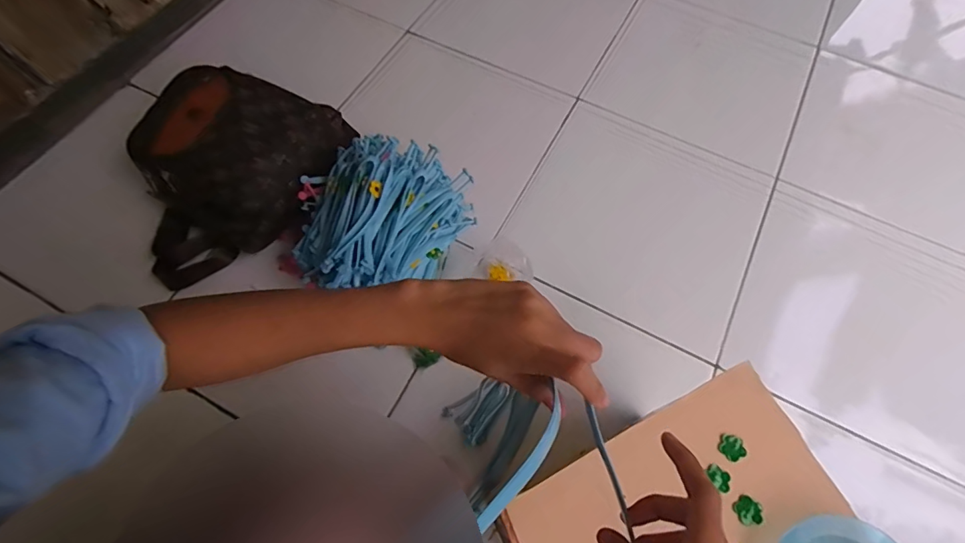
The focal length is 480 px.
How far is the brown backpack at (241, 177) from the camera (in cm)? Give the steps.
Edges: (278, 86), (155, 277)
Physical span: about 36.1 cm
Span in pixels = sqrt((278 - 155)^2 + (277 - 86)^2) = 227 px
Depth = focal length * physical span / span in pixels = 480 * 36.1 / 227 = 76.3 cm
